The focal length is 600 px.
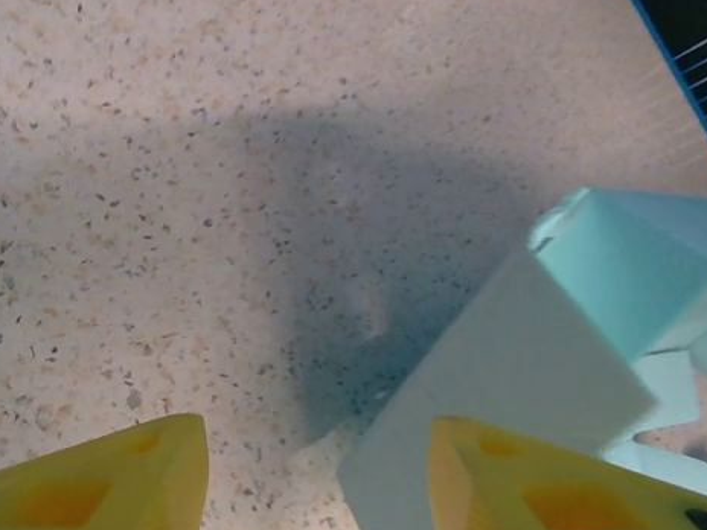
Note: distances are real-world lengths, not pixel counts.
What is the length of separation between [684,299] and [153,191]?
0.496 ft

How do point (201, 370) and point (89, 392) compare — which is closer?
point (89, 392)

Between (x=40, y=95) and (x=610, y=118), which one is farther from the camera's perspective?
(x=610, y=118)

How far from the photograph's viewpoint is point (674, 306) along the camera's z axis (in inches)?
5.69

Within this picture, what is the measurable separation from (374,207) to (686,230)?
125 mm

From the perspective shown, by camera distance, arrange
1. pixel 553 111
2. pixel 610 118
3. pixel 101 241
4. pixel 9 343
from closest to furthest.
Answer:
pixel 9 343
pixel 101 241
pixel 553 111
pixel 610 118

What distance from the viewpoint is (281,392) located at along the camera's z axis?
19.4cm

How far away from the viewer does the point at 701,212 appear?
17.5 centimetres

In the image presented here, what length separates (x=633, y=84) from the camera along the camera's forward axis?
0.53 meters

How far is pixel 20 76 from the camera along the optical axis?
6.66 inches

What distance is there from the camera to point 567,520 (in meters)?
0.07

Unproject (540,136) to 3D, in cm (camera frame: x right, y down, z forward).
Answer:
(11.7, -8.1, 37.8)

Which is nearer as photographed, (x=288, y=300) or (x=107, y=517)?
(x=107, y=517)

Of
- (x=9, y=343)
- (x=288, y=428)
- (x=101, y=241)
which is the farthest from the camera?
(x=288, y=428)

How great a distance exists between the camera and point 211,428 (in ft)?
0.57

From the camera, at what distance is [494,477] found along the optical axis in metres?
0.07

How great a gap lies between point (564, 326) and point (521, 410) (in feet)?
0.07

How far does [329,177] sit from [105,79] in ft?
0.31

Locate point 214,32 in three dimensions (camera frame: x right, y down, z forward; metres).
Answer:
(-0.055, -0.092, 0.227)

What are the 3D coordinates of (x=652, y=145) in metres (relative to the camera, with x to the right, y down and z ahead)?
(0.248, -0.100, 0.503)

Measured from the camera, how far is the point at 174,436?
3.15 inches

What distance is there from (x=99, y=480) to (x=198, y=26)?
0.20 m

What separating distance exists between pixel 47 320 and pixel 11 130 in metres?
0.06
